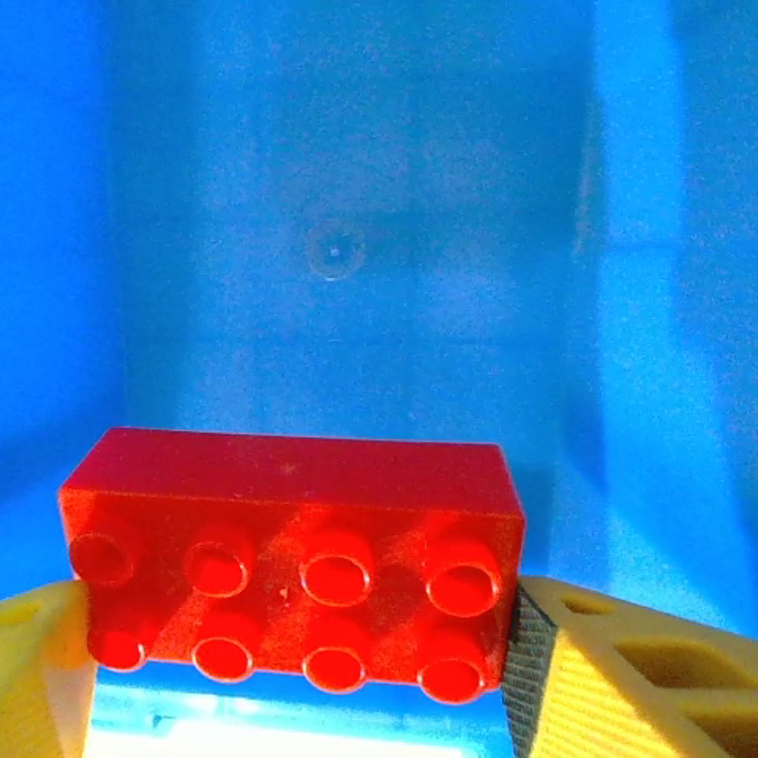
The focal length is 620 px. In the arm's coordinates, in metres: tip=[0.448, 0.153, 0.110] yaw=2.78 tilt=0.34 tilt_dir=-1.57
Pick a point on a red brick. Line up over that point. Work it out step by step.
Red brick: pixel (294, 561)
Spot straight below the gripper: (299, 615)
Gap right in the image ≈ 0.001 m
Gap up in the image ≈ 0.012 m
Image right, in the arm's axes = (cos(yaw), sin(yaw)) = (cos(2.78), sin(2.78)) = (-0.935, 0.354)
Image up, in the arm's axes = (-sin(yaw), cos(yaw)) = (-0.354, -0.935)
Move = gap right * image right + gap up * image up = 0.001 * (-0.935, 0.354) + 0.012 * (-0.354, -0.935) = (-0.005, -0.011) m
Target = tip + move = (0.448, 0.153) + (-0.005, -0.011) = (0.443, 0.142) m
Distance to move = sqrt((-0.005)^2 + (-0.011)^2) = 0.012 m
Lined up already (within 0.02 m)? 0.012 < 0.02, so yes
